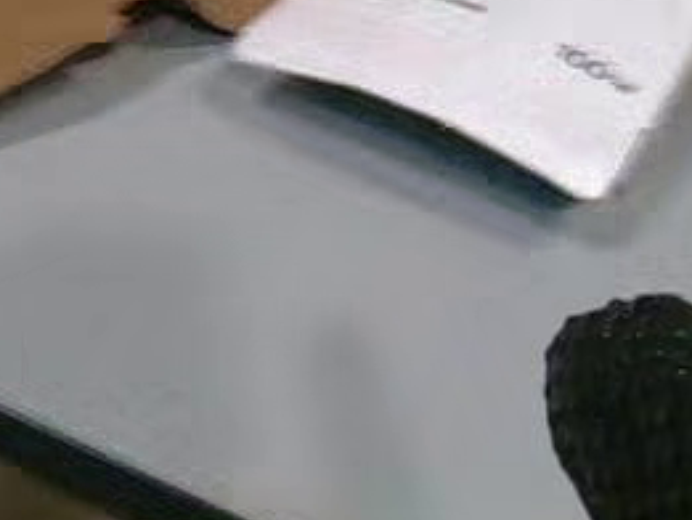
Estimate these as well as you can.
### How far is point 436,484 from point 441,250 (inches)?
2.6

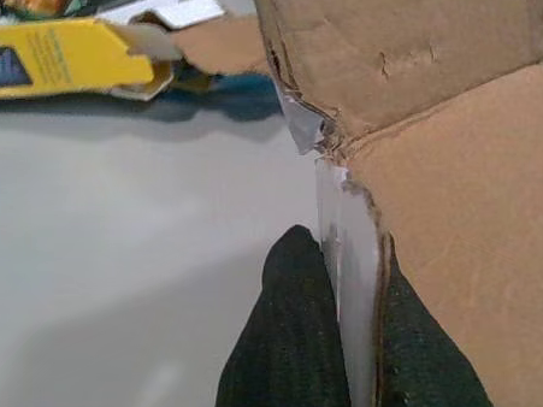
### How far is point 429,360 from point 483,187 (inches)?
3.1

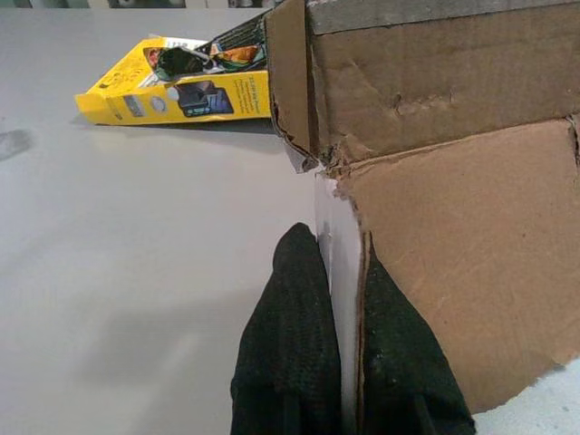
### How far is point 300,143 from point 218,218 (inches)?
4.8

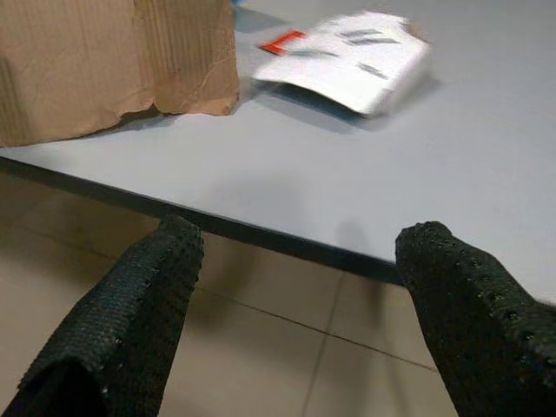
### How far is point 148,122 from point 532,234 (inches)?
9.0

